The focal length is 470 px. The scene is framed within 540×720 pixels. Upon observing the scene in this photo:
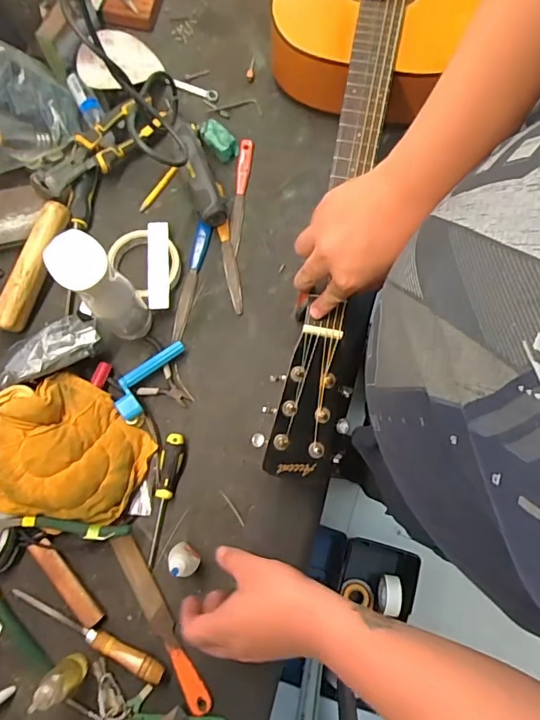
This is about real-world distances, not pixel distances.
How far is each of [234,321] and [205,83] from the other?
1.212 feet

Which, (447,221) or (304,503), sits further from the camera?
(304,503)

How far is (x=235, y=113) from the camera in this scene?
687mm

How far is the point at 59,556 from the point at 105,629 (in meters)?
0.10

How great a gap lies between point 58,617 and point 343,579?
82.0 centimetres

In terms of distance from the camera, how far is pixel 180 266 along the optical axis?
62.6cm

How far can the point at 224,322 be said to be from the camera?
2.012ft

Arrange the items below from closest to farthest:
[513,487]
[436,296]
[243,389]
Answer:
[513,487] → [436,296] → [243,389]

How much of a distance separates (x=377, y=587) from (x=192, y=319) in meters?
0.96

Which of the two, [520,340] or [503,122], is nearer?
[520,340]

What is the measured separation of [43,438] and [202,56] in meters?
0.59

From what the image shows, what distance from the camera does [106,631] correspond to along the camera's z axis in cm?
51.8

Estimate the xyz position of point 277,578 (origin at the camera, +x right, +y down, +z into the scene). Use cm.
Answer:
(0.7, 19.5, 42.1)

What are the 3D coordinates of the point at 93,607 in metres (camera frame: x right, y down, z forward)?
(-0.196, 0.275, 0.524)

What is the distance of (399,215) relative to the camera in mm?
392

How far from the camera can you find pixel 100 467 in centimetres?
53.7

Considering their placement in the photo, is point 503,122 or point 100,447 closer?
point 503,122

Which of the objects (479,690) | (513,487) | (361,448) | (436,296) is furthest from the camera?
(361,448)

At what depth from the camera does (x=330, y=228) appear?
41.7cm

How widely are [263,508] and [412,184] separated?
1.268 ft

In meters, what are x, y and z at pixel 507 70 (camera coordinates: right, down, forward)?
(0.158, -0.193, 0.314)

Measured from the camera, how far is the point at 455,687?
1.070ft

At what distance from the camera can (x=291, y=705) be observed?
710 mm
